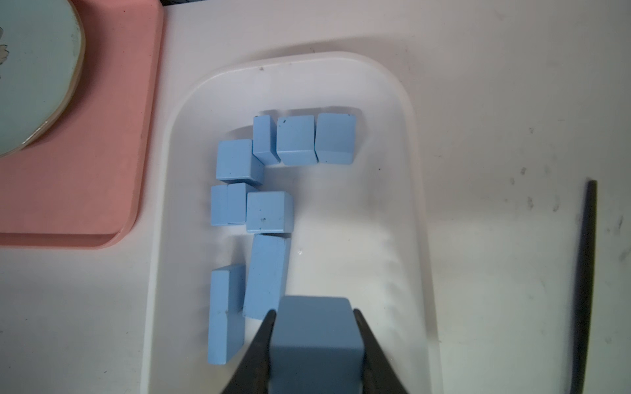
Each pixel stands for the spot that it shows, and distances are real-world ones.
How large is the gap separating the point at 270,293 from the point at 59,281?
0.22 m

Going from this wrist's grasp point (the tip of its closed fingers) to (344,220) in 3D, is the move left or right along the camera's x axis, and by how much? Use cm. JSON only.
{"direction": "right", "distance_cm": 2.6}

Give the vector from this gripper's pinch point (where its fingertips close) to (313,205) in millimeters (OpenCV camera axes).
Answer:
(-1, -42, 99)

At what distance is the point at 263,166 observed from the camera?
201mm

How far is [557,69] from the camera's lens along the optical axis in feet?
0.62

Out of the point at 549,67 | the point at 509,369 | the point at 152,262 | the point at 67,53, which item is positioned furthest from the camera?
the point at 67,53

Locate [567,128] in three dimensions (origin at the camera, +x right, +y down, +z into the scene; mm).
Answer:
(207, -50, 180)

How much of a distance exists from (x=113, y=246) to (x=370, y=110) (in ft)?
0.87

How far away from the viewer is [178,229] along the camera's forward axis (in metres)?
0.15

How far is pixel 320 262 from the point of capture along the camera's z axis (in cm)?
18.7

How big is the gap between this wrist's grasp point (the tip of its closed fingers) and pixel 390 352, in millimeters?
110

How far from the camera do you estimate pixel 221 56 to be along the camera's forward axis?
0.23 meters

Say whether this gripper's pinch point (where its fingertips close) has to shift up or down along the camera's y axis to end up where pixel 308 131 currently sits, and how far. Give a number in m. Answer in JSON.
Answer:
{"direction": "up", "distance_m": 0.097}

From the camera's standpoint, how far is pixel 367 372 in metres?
0.07

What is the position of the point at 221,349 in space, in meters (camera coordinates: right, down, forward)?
(-0.067, 0.104, 0.159)

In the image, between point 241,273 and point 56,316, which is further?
point 56,316

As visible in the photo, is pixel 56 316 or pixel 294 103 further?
pixel 56 316

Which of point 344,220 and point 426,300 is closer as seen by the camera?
point 426,300

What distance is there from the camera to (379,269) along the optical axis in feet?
0.59

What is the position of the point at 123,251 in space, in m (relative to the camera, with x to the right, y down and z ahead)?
(-0.184, 0.052, 0.213)

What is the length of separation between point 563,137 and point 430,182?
11.0 centimetres

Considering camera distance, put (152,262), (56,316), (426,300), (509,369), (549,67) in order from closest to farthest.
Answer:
(426,300), (152,262), (509,369), (549,67), (56,316)

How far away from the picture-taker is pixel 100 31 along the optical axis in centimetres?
25.5

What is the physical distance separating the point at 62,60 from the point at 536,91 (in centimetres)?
47.4

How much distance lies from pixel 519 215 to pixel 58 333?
1.373 feet

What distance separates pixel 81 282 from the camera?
21.4cm

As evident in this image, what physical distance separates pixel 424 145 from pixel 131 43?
0.33 meters
